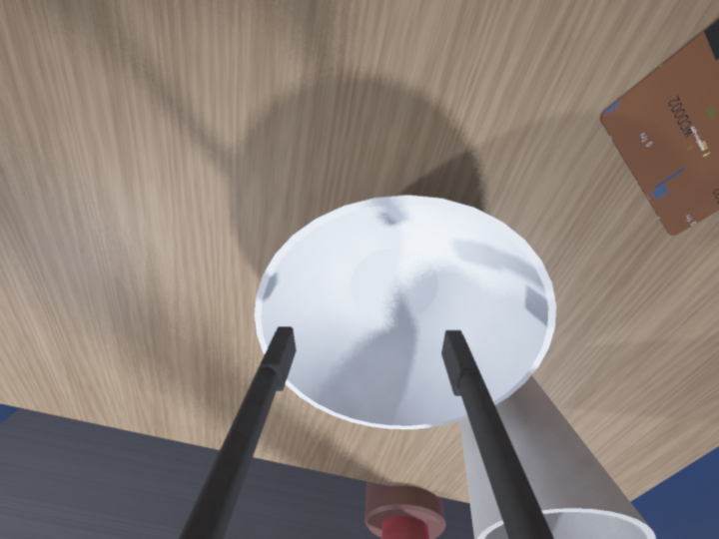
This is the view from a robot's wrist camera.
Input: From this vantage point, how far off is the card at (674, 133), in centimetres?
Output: It's 13.1 cm away.
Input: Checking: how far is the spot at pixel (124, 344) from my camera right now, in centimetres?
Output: Somewhere near 22.9 cm.
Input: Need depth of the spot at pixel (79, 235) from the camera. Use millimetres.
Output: 182 mm from the camera.
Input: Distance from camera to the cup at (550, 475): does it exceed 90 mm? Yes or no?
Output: yes
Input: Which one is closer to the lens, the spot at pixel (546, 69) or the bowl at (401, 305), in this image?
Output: the spot at pixel (546, 69)
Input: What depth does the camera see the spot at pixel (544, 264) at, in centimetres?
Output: 16.8 cm.
